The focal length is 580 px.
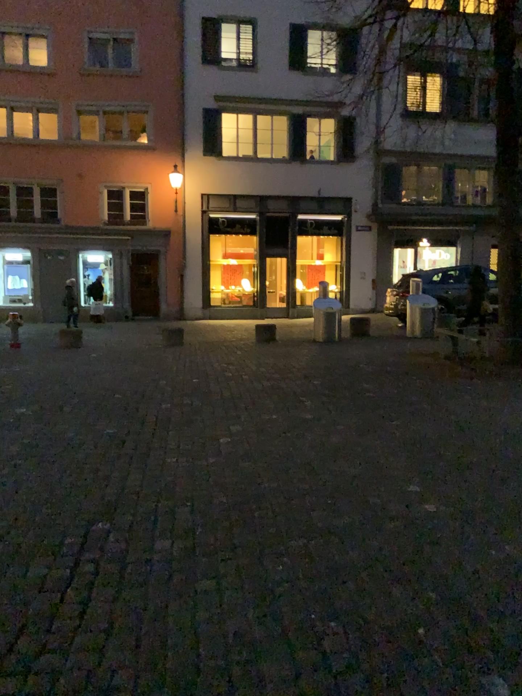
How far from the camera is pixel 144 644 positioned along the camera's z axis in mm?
1991

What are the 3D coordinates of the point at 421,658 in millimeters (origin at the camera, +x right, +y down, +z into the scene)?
(537, 1057, 1916)

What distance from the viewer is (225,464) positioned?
3.85 metres

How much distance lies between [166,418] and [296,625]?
3.05 meters

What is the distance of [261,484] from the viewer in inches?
137

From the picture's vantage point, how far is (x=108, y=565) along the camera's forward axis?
254 cm

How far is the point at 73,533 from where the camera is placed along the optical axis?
285cm

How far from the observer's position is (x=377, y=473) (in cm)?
366

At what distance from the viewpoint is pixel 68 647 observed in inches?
78.0

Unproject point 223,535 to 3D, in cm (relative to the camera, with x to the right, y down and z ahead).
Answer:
(-18, 95, 281)

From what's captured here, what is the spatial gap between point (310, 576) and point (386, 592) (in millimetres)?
318

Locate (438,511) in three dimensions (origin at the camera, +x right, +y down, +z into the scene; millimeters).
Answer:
(950, 912, 3076)

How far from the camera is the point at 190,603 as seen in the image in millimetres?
2236

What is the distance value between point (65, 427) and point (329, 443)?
215cm

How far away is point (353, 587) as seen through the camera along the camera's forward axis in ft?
7.66

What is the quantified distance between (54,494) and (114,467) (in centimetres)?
52

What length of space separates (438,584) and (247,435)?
7.67ft
